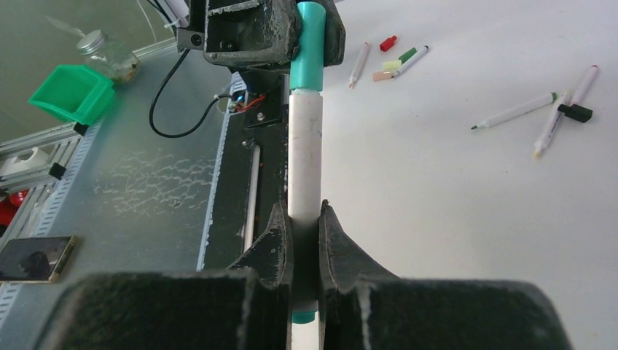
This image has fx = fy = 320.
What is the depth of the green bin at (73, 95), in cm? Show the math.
Actual size ≈ 13.4 cm
Edges: (59, 119), (88, 67)
Size in the image = sqrt((88 - 59)^2 + (119 - 67)^2) = 60 px
Depth = focal length * actual size / size in the image = 320 * 13.4 / 60 = 71.5 cm
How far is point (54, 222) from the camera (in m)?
0.57
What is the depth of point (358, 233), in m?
0.39
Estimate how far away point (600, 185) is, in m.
0.33
